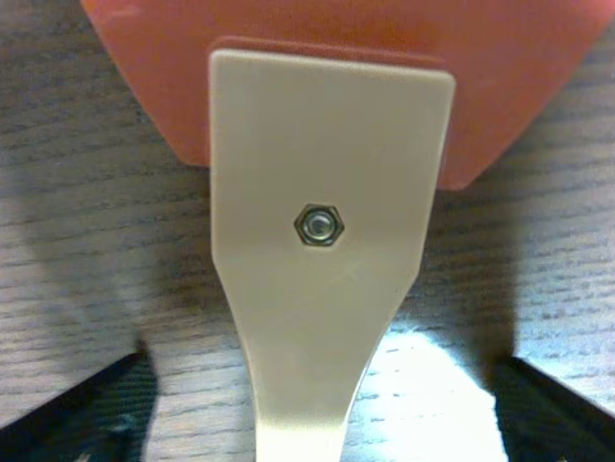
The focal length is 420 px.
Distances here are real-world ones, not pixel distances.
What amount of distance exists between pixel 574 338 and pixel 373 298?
0.054 metres

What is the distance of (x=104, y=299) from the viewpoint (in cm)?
9.0

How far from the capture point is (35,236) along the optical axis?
3.38 inches

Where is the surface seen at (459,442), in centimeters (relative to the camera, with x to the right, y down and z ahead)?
(3.8, 5.3, 10.1)

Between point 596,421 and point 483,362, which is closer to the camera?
point 596,421

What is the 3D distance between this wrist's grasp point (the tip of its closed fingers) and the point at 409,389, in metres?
0.020

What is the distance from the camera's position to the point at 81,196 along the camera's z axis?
82 millimetres

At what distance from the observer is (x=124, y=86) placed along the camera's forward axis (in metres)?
0.074

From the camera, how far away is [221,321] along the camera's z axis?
0.299 ft

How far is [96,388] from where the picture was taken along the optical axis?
2.99 inches

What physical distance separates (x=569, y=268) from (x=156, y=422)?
0.331 ft

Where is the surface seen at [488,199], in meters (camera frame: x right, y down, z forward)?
(0.035, -0.006, 0.078)

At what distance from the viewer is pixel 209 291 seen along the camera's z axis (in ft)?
0.290

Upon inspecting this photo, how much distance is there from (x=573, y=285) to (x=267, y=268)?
0.212ft

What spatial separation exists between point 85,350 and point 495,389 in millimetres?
94

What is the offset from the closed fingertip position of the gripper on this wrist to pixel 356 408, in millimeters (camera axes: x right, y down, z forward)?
(8, 8, 3)

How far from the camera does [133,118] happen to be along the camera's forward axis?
76 mm

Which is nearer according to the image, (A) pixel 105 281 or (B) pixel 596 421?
(B) pixel 596 421

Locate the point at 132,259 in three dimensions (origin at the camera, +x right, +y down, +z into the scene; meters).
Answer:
(-0.036, 0.006, 0.087)

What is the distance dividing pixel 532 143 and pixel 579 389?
0.201 ft

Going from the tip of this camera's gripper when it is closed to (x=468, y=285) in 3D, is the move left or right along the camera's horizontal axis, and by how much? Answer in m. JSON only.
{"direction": "right", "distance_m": 0.030}

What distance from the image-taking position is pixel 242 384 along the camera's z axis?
97 mm

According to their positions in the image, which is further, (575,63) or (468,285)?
(468,285)
